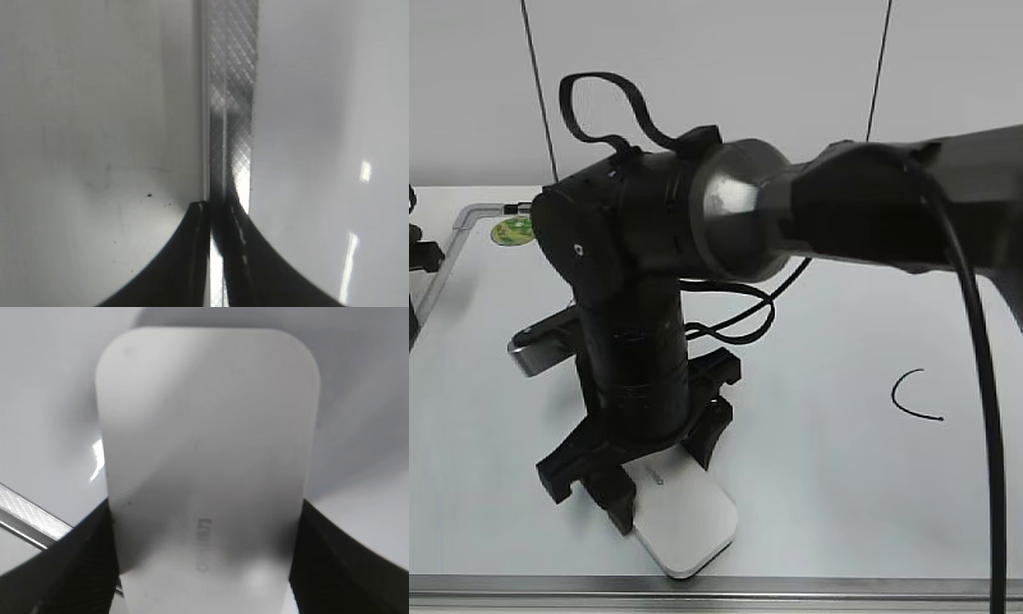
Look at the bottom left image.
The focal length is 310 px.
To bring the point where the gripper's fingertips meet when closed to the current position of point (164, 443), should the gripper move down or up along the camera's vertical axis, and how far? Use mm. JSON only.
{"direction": "up", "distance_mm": 27}

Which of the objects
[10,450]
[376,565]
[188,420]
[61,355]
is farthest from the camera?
[10,450]

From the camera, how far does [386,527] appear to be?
0.148 m

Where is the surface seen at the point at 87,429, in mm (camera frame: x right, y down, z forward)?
(-53, -9, 141)

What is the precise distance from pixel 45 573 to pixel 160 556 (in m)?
0.048

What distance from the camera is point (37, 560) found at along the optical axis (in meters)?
0.077

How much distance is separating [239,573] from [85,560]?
0.058m

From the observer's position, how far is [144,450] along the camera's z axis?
99 millimetres

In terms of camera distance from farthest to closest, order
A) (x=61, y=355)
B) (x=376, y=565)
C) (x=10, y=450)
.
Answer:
(x=10, y=450), (x=61, y=355), (x=376, y=565)

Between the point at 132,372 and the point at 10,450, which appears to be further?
the point at 10,450

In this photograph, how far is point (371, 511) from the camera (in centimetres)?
14.4

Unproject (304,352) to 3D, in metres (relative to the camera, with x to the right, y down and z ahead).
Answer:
(0.027, -0.027, 0.087)

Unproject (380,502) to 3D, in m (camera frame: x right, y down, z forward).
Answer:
(0.078, 0.024, 0.141)

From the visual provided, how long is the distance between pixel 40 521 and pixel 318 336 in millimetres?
160

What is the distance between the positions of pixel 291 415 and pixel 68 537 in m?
0.072

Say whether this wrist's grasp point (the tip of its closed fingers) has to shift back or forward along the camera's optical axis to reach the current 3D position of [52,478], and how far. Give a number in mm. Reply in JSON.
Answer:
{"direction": "forward", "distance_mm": 34}

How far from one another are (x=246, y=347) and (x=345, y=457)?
0.240 ft

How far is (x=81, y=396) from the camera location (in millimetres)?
134

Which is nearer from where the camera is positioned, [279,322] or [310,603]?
[310,603]

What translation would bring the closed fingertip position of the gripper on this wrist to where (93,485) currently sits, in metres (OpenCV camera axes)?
(-0.054, -0.007, 0.034)

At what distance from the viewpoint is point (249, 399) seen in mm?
92

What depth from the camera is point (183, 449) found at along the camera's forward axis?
99 mm

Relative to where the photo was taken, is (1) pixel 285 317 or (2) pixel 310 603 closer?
(2) pixel 310 603

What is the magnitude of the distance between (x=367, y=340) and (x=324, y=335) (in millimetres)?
15

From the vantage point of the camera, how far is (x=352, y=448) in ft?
0.429

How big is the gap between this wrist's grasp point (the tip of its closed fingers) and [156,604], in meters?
0.039

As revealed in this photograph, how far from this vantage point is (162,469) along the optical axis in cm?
10.1
